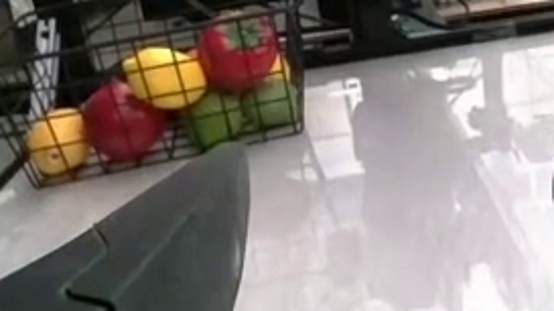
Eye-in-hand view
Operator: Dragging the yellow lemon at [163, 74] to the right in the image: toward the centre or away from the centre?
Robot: toward the centre
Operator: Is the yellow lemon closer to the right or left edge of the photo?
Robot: left
